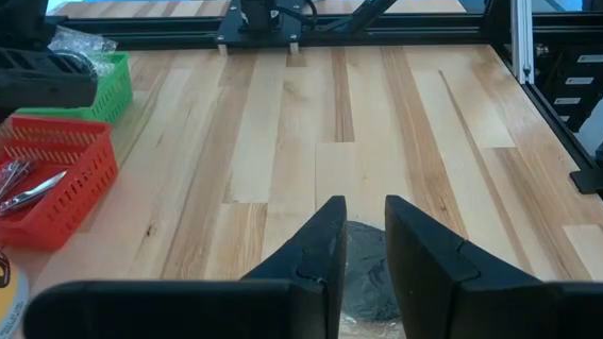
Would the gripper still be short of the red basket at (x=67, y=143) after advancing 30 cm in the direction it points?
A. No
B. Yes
A. No
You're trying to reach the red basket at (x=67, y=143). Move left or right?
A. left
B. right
A. left
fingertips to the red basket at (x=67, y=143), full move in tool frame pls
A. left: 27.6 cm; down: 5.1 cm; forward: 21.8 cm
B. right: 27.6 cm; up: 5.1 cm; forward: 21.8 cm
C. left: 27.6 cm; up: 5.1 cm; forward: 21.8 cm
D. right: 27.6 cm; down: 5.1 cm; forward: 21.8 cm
A. left: 27.6 cm; down: 5.1 cm; forward: 21.8 cm
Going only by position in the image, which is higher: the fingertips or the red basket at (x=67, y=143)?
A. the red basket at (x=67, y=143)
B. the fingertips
A. the red basket at (x=67, y=143)
